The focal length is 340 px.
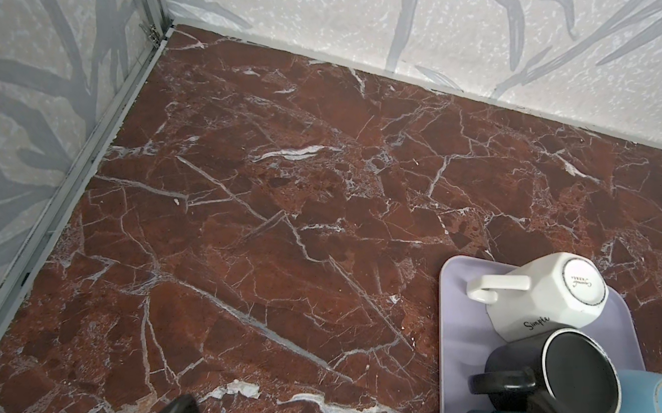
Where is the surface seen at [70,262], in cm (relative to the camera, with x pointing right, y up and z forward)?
(-26.6, -5.6, 37.4)

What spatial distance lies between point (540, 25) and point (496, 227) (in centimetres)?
31.0

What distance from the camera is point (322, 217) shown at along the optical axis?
0.435 m

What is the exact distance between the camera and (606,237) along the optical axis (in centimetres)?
47.9

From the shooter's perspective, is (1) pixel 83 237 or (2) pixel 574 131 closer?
(1) pixel 83 237

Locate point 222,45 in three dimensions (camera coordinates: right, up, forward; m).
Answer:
(-0.166, 0.234, 0.557)

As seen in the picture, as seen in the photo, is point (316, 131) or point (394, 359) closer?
point (394, 359)

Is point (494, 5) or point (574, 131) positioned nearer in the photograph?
point (494, 5)

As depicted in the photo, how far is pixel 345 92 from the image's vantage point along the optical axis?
1.798ft

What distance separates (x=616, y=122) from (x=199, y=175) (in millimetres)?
753

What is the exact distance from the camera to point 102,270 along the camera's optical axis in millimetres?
374

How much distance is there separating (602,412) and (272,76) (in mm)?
555

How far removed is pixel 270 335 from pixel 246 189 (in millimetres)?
174

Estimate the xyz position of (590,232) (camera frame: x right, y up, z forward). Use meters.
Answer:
(0.399, -0.037, 0.480)

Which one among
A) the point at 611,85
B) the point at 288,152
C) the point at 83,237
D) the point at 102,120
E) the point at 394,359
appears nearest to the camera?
the point at 394,359

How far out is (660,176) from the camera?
1.836 ft

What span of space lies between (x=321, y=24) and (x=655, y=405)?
618mm

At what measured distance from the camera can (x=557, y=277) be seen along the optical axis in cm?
30.7

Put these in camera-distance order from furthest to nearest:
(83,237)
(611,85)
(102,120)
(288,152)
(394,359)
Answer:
(611,85) → (102,120) → (288,152) → (83,237) → (394,359)

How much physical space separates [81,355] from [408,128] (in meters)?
0.474

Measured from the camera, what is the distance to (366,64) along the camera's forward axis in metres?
0.612

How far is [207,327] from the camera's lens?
359 millimetres

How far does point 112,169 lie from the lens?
1.410 feet
